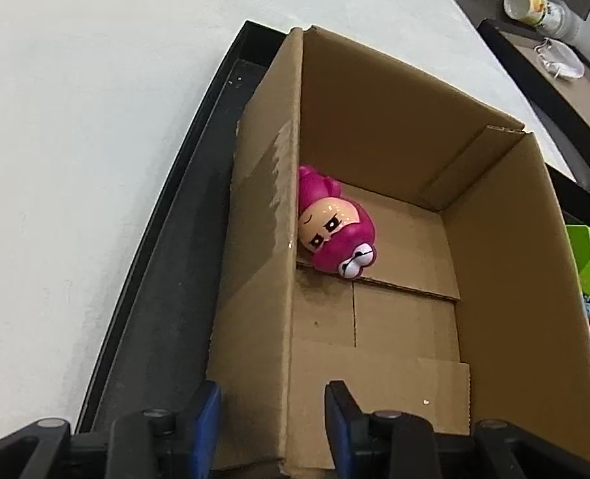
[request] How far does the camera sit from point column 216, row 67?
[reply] 321 millimetres
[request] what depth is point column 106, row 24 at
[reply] 308 millimetres
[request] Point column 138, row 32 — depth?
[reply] 314 millimetres
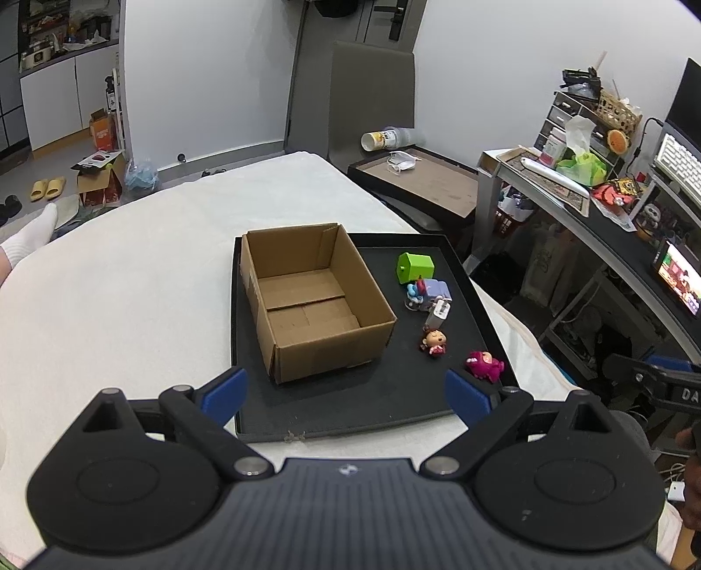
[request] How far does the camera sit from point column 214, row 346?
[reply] 407 millimetres
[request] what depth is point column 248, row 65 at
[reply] 1241 millimetres
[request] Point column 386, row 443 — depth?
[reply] 362 millimetres
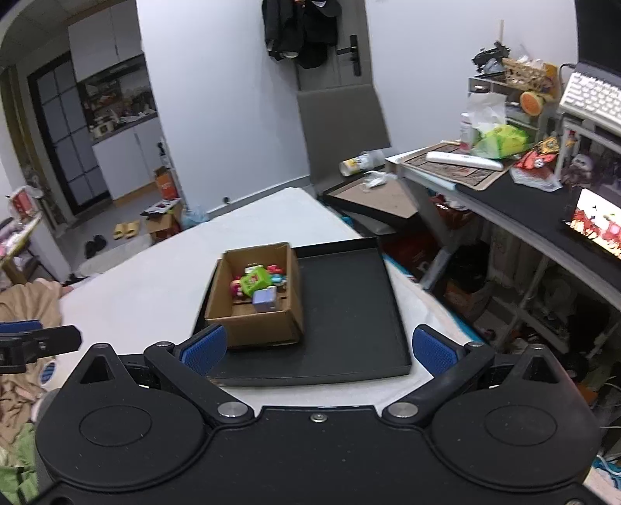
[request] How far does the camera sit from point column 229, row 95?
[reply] 1439 millimetres
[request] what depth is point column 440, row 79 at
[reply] 758 millimetres
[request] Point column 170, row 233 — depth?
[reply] 1617 millimetres
